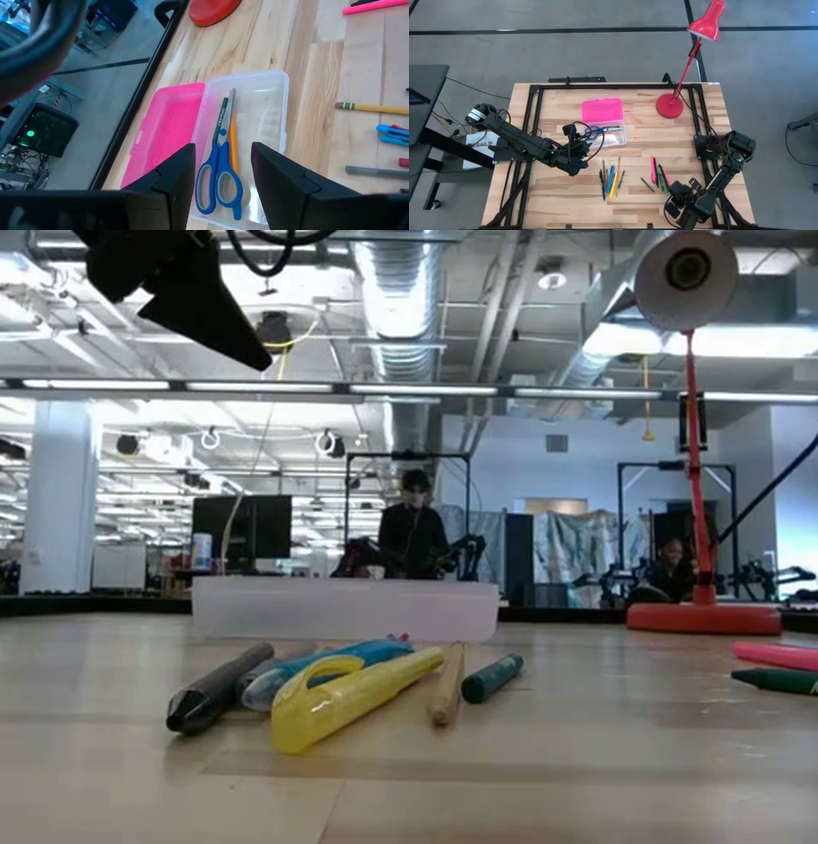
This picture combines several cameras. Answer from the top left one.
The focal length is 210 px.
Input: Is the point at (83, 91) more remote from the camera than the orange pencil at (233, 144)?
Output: yes
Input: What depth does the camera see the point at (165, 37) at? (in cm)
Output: Depth: 55.7 cm.
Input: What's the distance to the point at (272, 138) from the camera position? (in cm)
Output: 28.9 cm from the camera.
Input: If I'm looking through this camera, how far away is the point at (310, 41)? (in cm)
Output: Looks like 33.0 cm.
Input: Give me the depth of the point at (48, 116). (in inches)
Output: Somewhere near 88.5 in.
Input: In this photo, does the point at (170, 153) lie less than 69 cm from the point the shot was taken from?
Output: yes
